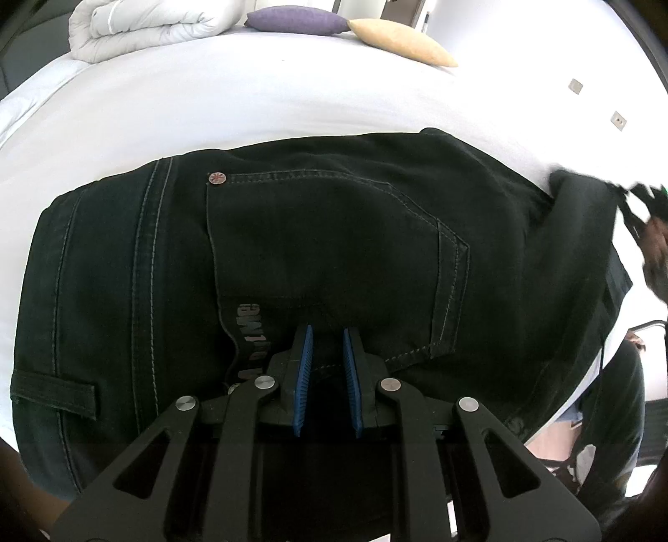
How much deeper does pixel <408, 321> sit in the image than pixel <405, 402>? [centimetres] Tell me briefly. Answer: 6.1 cm.
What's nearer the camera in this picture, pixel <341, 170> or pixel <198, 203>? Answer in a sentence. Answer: Pixel <198, 203> is closer.
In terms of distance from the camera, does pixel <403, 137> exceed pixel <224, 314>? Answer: Yes
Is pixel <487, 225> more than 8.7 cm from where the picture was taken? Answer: Yes
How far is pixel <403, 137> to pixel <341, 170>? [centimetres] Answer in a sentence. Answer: I get 8.5 cm.
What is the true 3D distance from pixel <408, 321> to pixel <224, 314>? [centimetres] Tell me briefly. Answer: ~9.0 cm
